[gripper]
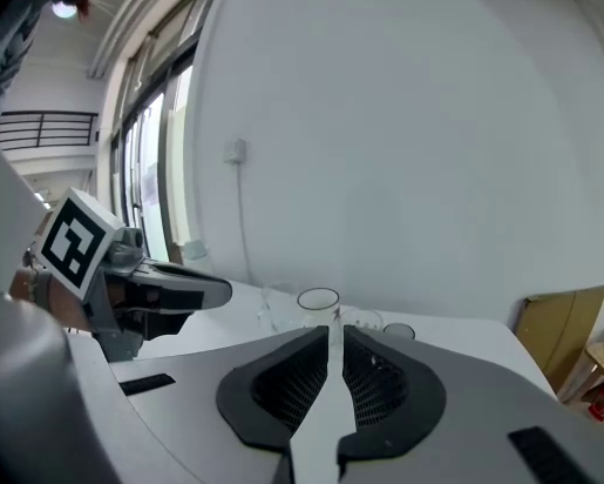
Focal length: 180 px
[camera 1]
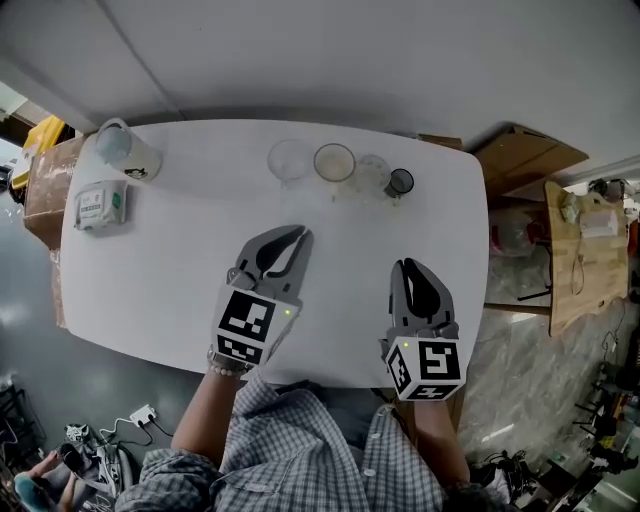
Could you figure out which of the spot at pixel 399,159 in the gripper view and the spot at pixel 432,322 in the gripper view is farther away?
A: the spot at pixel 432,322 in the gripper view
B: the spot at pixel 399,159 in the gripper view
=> B: the spot at pixel 399,159 in the gripper view
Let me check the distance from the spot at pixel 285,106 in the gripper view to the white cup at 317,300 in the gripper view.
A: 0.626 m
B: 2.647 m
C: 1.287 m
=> A: 0.626 m
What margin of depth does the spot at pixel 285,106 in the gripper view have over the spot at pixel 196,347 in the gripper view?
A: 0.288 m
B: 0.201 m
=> B: 0.201 m
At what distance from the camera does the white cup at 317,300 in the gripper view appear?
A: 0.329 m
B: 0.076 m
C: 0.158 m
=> A: 0.329 m
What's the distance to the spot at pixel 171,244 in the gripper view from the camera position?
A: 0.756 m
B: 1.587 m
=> B: 1.587 m
